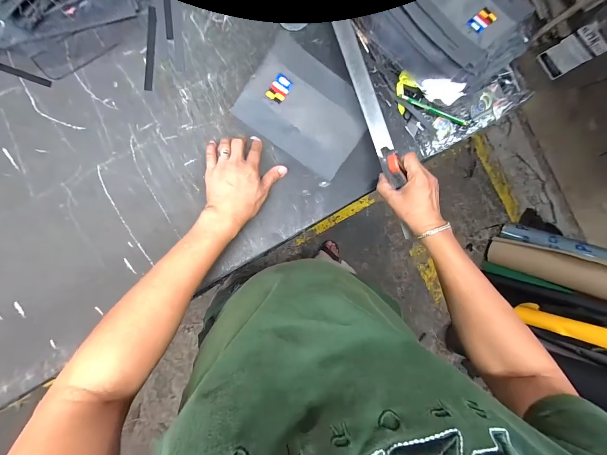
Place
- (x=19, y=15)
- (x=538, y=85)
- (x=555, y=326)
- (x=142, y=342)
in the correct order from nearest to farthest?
(x=142, y=342), (x=19, y=15), (x=555, y=326), (x=538, y=85)

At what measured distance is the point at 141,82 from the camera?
0.452 meters

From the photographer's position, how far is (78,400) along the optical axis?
0.750 feet

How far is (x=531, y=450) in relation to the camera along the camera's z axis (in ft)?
0.559

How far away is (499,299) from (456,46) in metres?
0.456

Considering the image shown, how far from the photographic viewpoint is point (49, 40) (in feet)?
1.407

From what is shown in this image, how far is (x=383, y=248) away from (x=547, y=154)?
3.791ft

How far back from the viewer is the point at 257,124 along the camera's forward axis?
0.475 metres

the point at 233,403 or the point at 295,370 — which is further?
the point at 295,370

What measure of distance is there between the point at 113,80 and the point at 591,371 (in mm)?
2049

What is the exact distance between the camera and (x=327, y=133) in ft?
1.599

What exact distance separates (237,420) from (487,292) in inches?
13.94

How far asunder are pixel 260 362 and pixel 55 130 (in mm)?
513

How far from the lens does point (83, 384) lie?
0.772ft

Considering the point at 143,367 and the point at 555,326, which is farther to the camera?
the point at 555,326

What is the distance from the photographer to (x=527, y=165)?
1508 millimetres

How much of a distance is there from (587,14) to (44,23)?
7.072ft

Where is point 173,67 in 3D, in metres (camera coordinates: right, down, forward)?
(-0.230, -0.284, 0.460)

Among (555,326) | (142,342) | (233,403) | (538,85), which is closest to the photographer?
(233,403)

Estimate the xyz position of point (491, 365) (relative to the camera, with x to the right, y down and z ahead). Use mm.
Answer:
(245, 179, 338)

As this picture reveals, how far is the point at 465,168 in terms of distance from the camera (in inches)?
63.53

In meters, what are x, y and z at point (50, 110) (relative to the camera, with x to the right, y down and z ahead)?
(-0.421, -0.196, 0.433)
